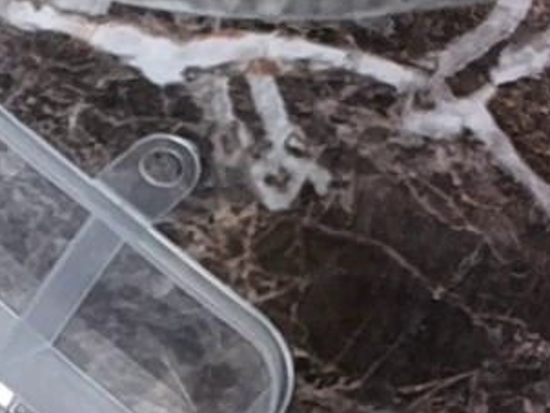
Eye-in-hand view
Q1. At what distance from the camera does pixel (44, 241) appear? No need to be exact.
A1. 0.09 meters

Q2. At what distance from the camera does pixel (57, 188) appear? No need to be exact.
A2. 0.09 meters

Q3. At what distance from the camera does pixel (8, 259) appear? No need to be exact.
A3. 0.09 meters

